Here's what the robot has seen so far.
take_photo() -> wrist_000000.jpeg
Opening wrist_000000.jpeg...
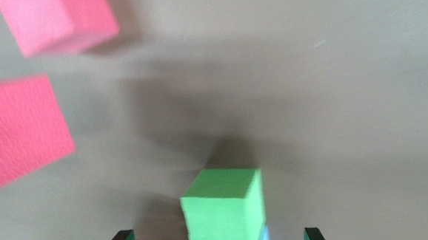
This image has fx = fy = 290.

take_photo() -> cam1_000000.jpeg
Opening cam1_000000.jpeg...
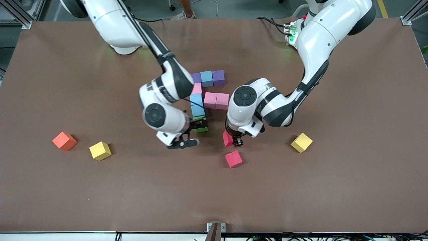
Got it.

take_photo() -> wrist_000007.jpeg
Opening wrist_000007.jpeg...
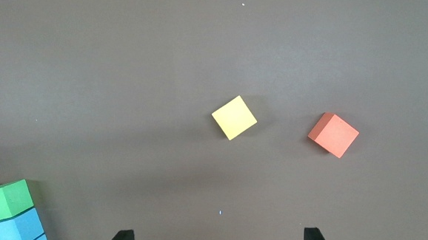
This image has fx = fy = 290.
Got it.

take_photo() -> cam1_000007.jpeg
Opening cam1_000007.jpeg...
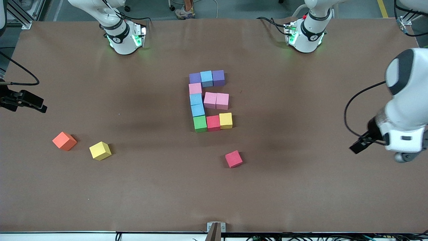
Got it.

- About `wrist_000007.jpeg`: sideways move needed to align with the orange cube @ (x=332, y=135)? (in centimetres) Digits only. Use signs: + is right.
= 19.1
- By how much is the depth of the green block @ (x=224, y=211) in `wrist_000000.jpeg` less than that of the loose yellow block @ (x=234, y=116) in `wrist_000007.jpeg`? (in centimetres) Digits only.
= 28.8
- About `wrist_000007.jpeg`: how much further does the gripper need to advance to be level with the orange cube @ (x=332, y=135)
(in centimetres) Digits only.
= 37.6
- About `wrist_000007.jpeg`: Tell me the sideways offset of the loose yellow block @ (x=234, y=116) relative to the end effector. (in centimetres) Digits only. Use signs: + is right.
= 0.6
